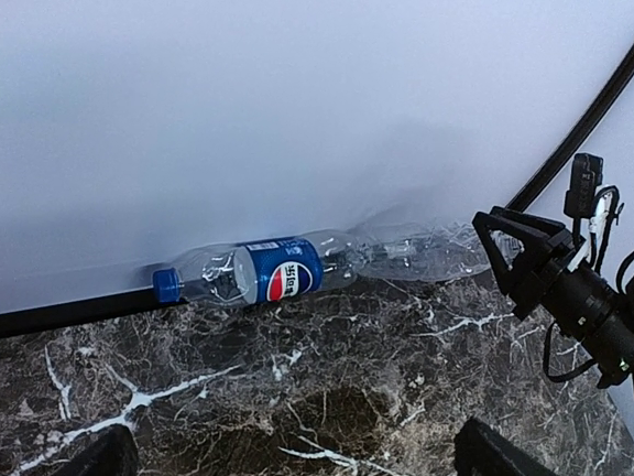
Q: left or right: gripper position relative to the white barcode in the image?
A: right
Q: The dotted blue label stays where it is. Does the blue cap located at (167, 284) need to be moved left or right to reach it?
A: right
